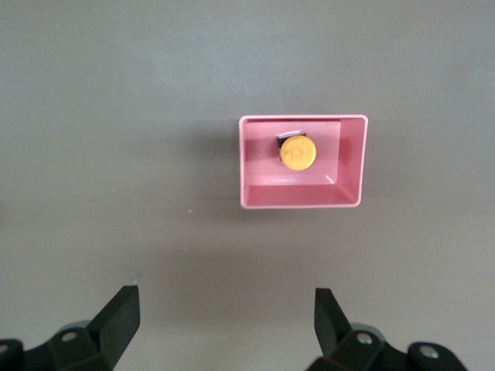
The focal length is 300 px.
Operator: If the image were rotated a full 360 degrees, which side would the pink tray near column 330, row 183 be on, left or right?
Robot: right
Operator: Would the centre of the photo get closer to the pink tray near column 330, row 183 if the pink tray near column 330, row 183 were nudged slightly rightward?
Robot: no
